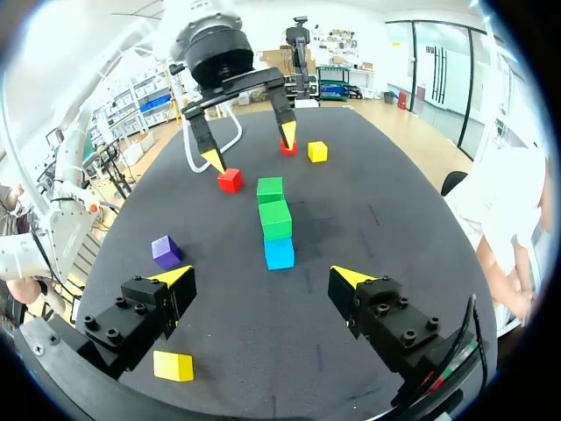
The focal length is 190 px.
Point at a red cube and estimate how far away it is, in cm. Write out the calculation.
Location: (230, 181)
Opposite edges: (230, 168), (230, 192)
Size in the image = 192 − 168 = 24 px
Real size ≈ 4.1 cm
Depth = focal length × real size / size in the image = 190 × 4.1 / 24 = 32.5 cm
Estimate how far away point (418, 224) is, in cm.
21.4
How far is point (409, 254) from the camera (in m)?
0.186
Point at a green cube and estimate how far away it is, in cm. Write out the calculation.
Location: (275, 217)
Opposite edges: (272, 201), (279, 238)
Size in the image = √((279 − 272)² + (238 − 201)²) = 38 px
Real size ≈ 4.0 cm
Depth = focal length × real size / size in the image = 190 × 4.0 / 38 = 20.0 cm
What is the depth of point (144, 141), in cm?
247.2
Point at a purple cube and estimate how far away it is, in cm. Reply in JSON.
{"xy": [166, 253], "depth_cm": 20.1}
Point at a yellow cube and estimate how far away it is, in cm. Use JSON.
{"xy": [316, 148], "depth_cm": 33.4}
